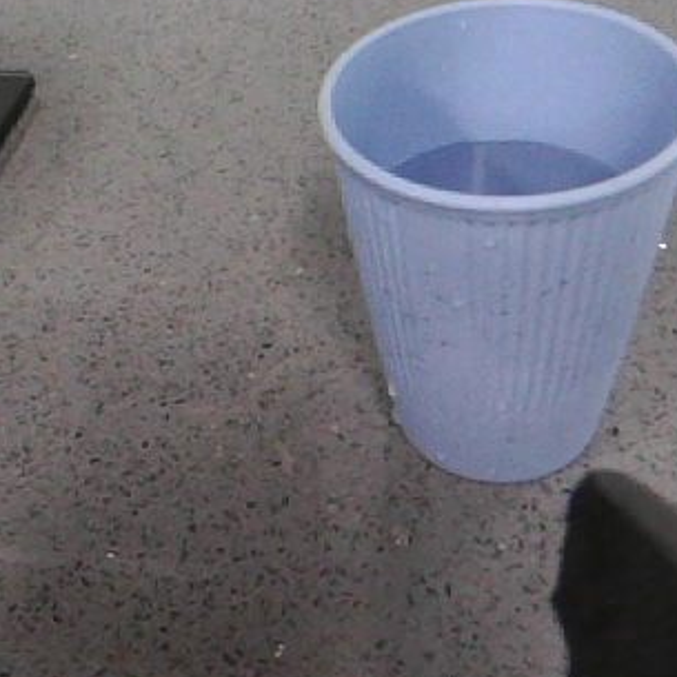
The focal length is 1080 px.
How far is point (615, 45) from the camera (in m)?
0.256
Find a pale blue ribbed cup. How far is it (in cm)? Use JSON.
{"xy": [504, 296], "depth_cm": 23.0}
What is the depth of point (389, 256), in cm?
23.9
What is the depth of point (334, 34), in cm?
47.2
